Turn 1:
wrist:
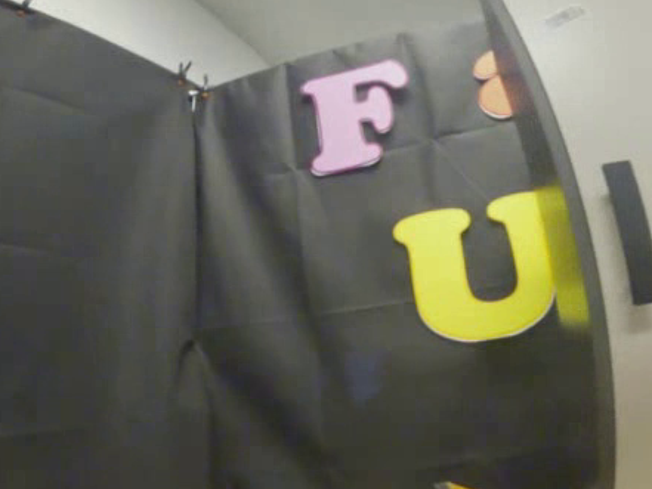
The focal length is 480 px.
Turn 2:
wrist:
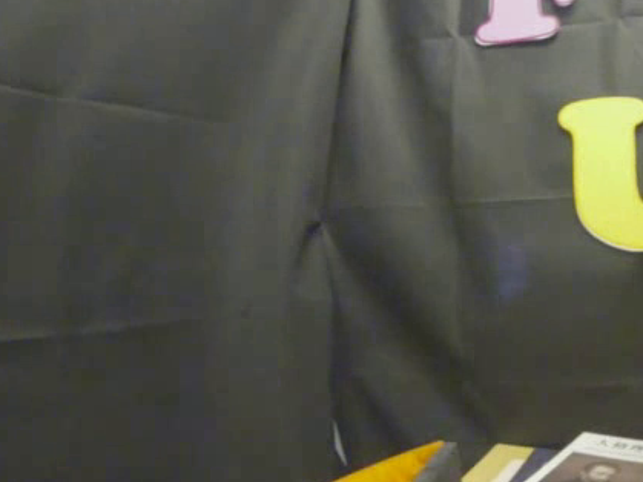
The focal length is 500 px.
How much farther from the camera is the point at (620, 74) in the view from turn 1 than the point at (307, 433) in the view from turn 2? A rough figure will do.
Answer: 15 cm
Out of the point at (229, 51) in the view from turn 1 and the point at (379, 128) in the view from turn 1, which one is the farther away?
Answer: The point at (229, 51) in the view from turn 1
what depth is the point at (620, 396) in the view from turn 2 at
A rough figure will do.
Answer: 20 cm
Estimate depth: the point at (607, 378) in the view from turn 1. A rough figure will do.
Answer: 39 cm
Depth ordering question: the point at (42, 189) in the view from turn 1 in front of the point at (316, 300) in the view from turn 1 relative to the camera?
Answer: Yes
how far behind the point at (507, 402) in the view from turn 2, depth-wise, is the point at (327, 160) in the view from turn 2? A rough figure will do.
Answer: 6 cm
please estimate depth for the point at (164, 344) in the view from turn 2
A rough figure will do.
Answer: 25 cm
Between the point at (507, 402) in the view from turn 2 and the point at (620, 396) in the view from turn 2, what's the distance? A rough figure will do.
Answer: 6 cm
